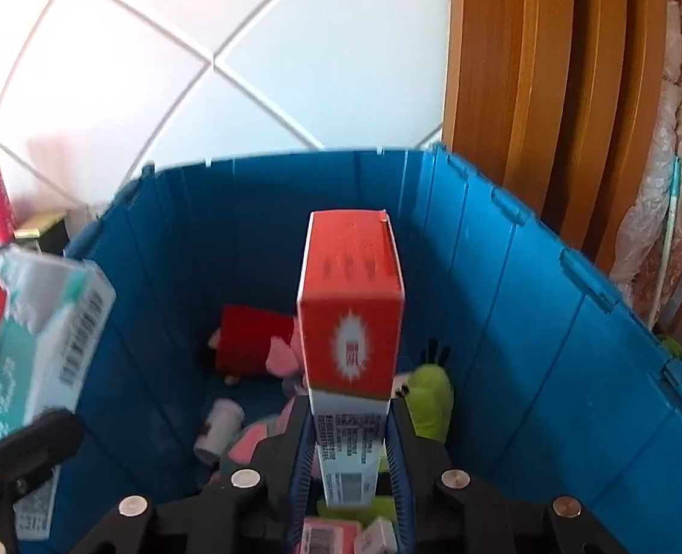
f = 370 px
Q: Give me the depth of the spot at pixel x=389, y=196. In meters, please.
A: 0.517 m
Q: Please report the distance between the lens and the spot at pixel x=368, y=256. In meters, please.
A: 0.089 m
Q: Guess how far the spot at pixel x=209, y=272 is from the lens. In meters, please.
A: 0.526 m
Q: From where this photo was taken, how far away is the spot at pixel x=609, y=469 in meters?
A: 0.168 m
